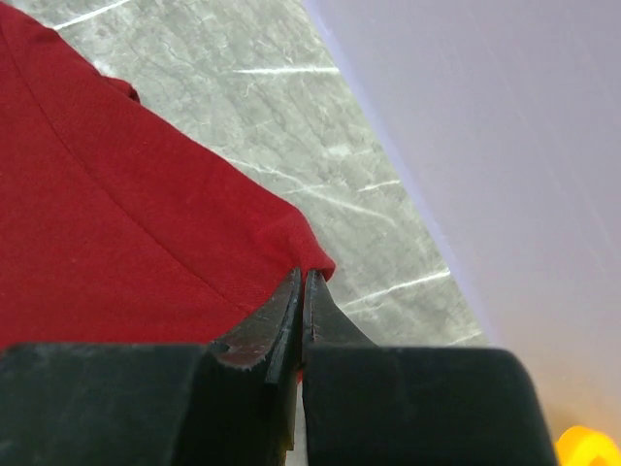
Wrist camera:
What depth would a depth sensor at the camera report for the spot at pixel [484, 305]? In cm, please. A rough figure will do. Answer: 25cm
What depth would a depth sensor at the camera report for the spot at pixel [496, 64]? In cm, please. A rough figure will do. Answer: 17cm
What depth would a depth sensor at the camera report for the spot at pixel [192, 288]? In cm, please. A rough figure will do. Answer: 19cm
